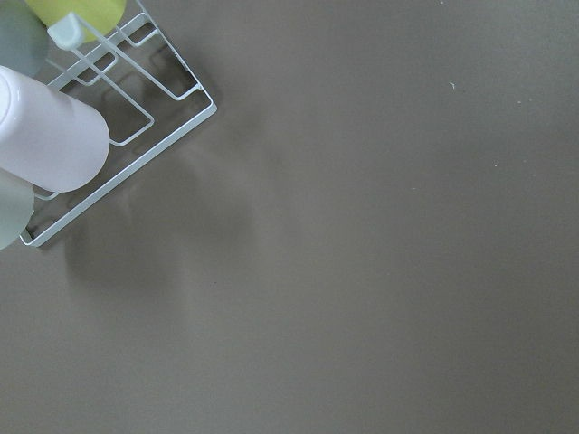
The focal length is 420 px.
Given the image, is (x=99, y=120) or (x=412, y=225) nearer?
(x=99, y=120)

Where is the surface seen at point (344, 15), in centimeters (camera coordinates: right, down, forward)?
(5.4, -20.4, 42.0)

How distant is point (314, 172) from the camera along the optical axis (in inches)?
15.62

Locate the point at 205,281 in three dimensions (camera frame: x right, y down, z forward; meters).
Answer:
(-0.078, 0.058, 0.392)

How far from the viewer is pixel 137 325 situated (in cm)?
39.4

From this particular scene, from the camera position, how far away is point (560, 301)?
352 millimetres

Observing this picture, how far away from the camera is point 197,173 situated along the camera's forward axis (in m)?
0.41

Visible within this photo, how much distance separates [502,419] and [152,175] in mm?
380

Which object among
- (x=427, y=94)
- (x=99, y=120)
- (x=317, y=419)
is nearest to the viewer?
(x=99, y=120)

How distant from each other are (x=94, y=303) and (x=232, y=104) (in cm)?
23.4

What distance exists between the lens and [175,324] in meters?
0.39

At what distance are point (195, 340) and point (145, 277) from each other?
3.06 inches

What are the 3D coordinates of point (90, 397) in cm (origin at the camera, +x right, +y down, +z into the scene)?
(-18.5, 16.4, 38.7)

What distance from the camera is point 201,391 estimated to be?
376mm

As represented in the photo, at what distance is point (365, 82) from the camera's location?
405 millimetres

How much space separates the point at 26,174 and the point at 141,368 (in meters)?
0.20

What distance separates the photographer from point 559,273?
0.35 metres

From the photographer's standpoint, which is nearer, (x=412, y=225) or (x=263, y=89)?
(x=412, y=225)

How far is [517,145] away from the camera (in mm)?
378

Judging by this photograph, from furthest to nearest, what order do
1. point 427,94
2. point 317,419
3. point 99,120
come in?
point 427,94
point 317,419
point 99,120

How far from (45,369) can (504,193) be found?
17.83 inches

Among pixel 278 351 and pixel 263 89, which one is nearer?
pixel 278 351

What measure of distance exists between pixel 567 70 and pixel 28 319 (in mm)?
560
